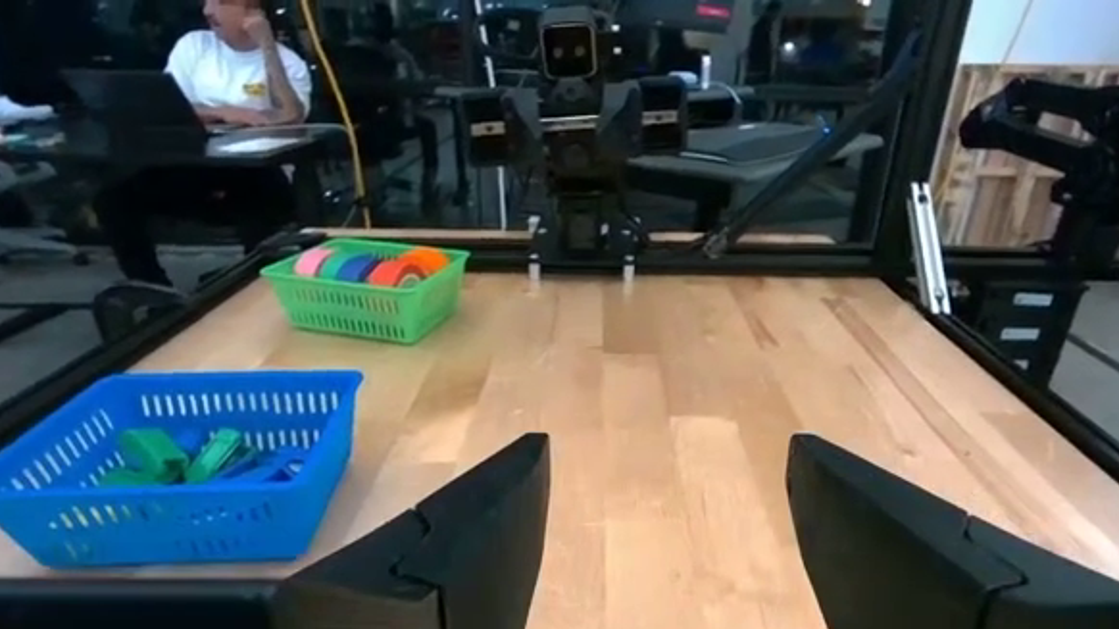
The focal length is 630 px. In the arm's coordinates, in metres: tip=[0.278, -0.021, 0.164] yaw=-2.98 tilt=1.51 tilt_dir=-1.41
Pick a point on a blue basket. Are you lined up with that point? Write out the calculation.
Blue basket: at (85, 526)
Spot straight below the gripper: below the image
Gap right in the image ≈ -0.253 m
Gap up in the image ≈ 0.139 m
Image right, in the arm's axes = (cos(yaw), sin(yaw)) = (cos(-2.98), sin(-2.98)) = (-0.987, -0.161)
Image up, in the arm's axes = (-sin(yaw), cos(yaw)) = (0.161, -0.987)
Move = gap right · image right + gap up · image up = -0.253 · (-0.987, -0.161) + 0.139 · (0.161, -0.987) = (0.272, -0.096) m
Goal = tip + move = (0.278, -0.021) + (0.272, -0.096) = (0.550, -0.117) m
Length of the move = √(0.272² + (-0.096)²) = 0.288 m
Lined up (within 0.02 m)? 0.288 ≥ 0.02, so no
